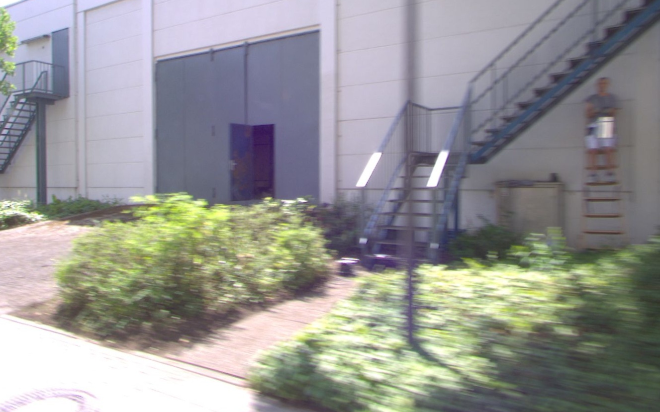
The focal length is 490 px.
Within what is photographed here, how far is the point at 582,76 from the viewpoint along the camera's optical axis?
7.68 meters

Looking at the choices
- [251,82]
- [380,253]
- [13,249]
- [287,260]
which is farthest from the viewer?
[251,82]

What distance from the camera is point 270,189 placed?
1431 cm

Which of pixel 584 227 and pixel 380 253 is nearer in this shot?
pixel 380 253

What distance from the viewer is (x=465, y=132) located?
8019 mm

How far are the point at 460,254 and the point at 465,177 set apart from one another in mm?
1490

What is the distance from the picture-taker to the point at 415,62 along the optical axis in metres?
3.39

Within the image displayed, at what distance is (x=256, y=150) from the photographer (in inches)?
596

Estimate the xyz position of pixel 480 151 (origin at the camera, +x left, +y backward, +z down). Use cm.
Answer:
(-256, -843, -91)

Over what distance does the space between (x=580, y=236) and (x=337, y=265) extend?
4.75m

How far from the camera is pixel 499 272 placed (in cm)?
617

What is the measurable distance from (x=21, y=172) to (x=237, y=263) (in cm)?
1595

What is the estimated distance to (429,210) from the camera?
10.3 metres

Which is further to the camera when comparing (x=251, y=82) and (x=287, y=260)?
(x=251, y=82)

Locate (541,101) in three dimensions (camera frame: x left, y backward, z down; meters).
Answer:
(-3.90, -9.09, -1.87)

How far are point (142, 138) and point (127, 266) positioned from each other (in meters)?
10.4

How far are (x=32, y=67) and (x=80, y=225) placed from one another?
396 inches

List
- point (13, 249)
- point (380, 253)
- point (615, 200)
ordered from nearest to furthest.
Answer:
point (380, 253) → point (615, 200) → point (13, 249)

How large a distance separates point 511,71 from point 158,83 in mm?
10054

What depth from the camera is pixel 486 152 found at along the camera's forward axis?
8.38 m

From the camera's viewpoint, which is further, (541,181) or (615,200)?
(541,181)

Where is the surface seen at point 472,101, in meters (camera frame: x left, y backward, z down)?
(-2.42, -8.34, -1.71)

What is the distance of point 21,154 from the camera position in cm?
1796
